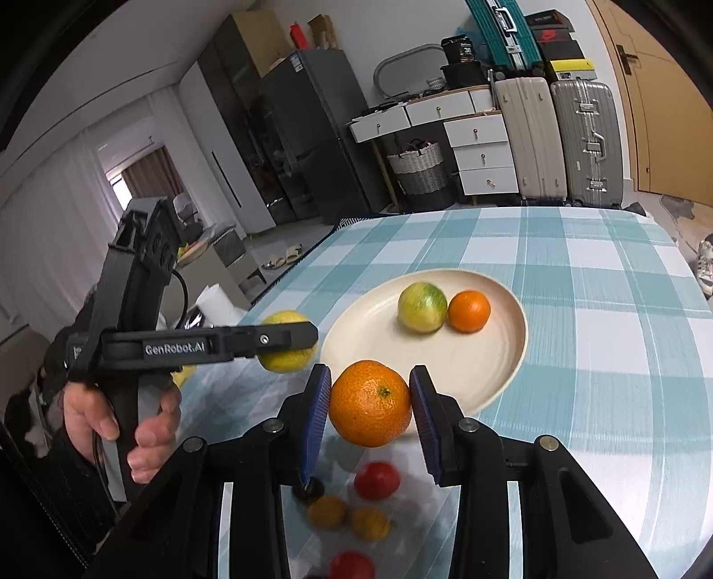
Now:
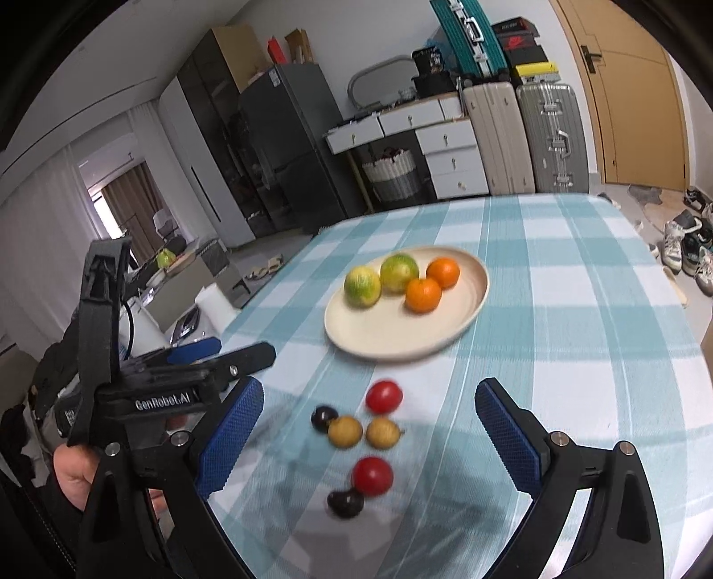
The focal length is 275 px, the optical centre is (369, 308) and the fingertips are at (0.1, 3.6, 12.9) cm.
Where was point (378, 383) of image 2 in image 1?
[372, 465]
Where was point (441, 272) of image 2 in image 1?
[469, 311]
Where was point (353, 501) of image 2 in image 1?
out of view
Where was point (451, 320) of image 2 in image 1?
[475, 378]
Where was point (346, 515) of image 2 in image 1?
out of view
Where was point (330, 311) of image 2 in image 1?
[331, 341]
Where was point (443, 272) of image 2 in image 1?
[471, 311]
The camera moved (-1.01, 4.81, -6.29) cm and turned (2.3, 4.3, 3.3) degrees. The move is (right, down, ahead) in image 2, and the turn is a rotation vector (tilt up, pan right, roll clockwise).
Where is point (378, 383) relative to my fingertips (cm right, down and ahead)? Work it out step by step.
Match in image 1: (372, 465)
Lens distortion: too large to triangulate
Depth ≈ 21.8 cm
Right of the camera ≈ 0.7 cm
Down from the camera ≈ 6.1 cm
Offset = (right, down, depth) − fingertips = (0.7, 6.1, 21.8) − (0.1, 3.6, 12.9) = (0.6, 2.5, 8.9) cm
Is that point where the fingertips would close? no
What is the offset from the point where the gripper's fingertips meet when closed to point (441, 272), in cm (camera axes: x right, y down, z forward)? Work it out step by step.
Match in image 1: (469, 311)
Lens distortion: small
Without the rotation = (469, 311) rotated by (-2.3, -4.3, -3.3) degrees = (447, 317)
Shift in y = 317 − 272 = 45 px
Pixels from centre = 317 − 308 = 9 px
Depth = (focal length × move down − pixels from centre × move ahead) ÷ shift = (275 × 4.81 − 9 × (-6.29)) ÷ 45 = (1322.75 − (-56.61)) ÷ 45 = 1379.36 ÷ 45 = 30.7 cm
Right of the camera ≈ 8.3 cm
Down from the camera ≈ -4.1 cm
Offset = (right, down, depth) − fingertips = (8.3, -4.1, 30.7) − (0.1, 3.6, 12.9) = (8.2, -7.7, 17.8) cm
Is that point where the fingertips would close? no
